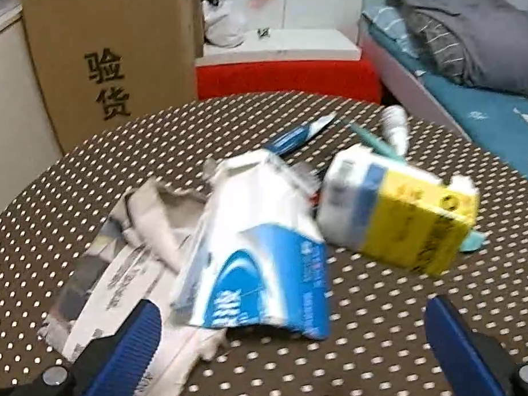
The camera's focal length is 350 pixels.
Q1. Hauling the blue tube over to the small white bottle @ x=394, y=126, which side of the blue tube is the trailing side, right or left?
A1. left

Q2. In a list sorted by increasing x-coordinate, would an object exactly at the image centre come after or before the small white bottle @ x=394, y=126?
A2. before

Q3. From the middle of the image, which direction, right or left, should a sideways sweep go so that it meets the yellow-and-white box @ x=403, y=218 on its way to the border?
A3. right

